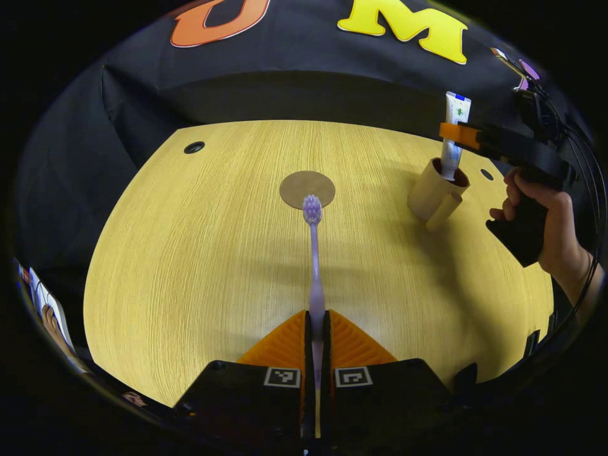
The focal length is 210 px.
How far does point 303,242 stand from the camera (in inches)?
10.88

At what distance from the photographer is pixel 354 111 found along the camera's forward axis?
0.463 meters

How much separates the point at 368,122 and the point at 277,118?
26.1 centimetres

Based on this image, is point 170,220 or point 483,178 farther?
point 483,178

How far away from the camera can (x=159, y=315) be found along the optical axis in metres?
0.195

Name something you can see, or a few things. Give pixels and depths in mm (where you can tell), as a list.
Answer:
- purple toothbrush [313,253]
- wooden desktop [201,253]: 254 mm
- round brown coaster [306,188]: 338 mm
- beige cup [436,193]: 252 mm

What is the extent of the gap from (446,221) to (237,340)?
0.394 meters

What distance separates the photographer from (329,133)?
459 mm

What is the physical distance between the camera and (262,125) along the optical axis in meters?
0.480

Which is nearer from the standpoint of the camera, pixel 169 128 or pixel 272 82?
pixel 272 82

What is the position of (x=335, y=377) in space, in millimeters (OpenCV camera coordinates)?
(11, 68, 59)

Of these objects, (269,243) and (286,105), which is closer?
(269,243)

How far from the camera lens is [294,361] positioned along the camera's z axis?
7.7 centimetres

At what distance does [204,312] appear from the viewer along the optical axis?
0.211 meters

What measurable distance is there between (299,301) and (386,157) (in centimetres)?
38.8

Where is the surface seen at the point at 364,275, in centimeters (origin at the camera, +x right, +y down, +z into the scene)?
(7.8, 7.1, 24.9)

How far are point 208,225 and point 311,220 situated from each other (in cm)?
19.6

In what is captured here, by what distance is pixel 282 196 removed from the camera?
32.4 centimetres
